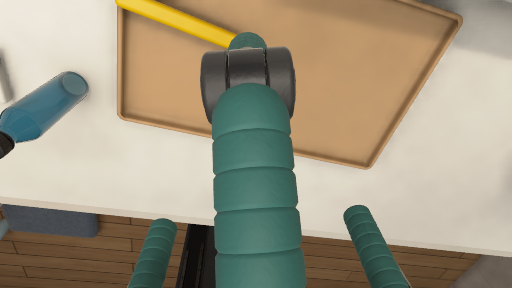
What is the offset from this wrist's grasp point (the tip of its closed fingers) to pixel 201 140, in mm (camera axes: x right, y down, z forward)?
(-78, -20, 266)

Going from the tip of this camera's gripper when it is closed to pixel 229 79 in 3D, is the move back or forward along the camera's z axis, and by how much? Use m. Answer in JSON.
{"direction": "back", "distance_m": 0.085}

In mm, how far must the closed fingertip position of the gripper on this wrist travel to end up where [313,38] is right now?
241

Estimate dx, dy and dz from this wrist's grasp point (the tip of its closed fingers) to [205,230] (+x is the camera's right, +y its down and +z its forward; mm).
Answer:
(-155, 250, 729)

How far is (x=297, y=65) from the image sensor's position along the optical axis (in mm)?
337

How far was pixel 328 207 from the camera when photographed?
484 millimetres

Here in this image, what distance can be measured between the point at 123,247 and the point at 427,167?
6.563 feet

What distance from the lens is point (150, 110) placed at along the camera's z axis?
1.188 feet

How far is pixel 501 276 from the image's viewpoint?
198.1cm

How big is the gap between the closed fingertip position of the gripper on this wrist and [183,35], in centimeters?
24.0

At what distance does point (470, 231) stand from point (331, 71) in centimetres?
45.1

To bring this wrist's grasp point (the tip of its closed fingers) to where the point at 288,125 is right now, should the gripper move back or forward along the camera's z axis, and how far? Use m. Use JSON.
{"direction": "back", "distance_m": 0.085}

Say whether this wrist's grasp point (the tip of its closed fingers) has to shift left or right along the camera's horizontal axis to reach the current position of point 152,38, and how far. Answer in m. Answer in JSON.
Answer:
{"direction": "left", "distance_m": 0.116}

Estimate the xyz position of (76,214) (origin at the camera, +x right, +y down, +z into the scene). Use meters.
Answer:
(-1.031, 0.405, 1.613)

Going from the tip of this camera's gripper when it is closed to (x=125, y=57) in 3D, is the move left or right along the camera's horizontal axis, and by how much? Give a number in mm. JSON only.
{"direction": "left", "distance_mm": 149}

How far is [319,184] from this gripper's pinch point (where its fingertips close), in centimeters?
34.1

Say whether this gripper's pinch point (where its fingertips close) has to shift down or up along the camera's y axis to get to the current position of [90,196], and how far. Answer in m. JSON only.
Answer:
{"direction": "down", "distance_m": 0.069}

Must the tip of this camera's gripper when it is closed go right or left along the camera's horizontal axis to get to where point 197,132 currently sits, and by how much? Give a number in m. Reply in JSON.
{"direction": "left", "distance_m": 0.078}

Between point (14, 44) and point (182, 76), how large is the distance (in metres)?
0.188

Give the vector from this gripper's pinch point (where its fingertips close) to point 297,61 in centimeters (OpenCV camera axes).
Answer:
(4.9, -11.3, 20.2)
